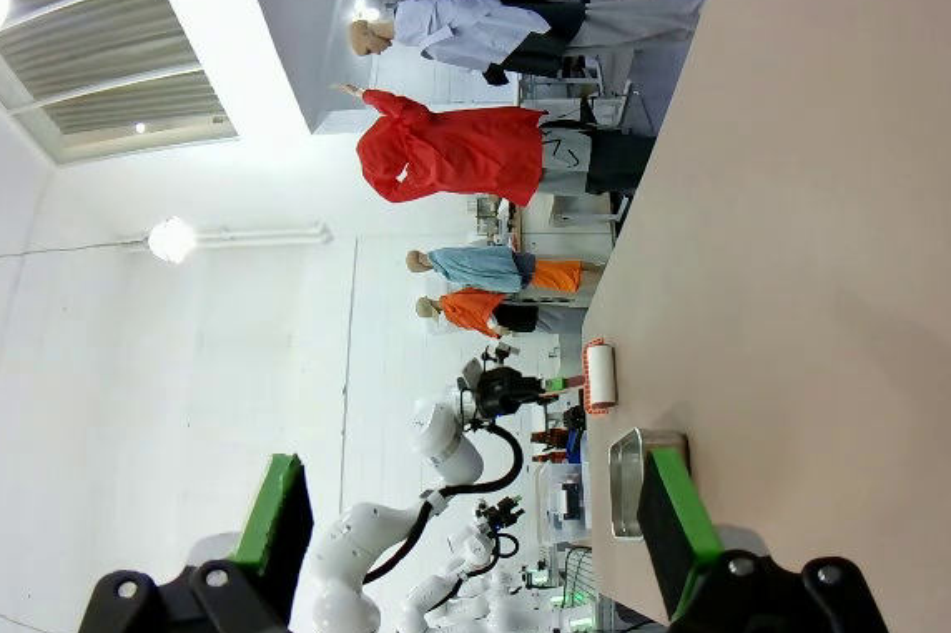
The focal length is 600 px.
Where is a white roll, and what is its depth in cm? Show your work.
Location: (602, 353)
Edges: (600, 344), (603, 405)
Size in the image = sqrt((603 - 600)**2 + (405 - 344)**2) = 61 px
True size ~ 10.6 cm
Depth = focal length * true size / size in the image = 600 * 10.6 / 61 = 104.3 cm
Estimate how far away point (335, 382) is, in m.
4.934
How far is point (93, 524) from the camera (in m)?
3.875
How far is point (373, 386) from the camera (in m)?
5.077
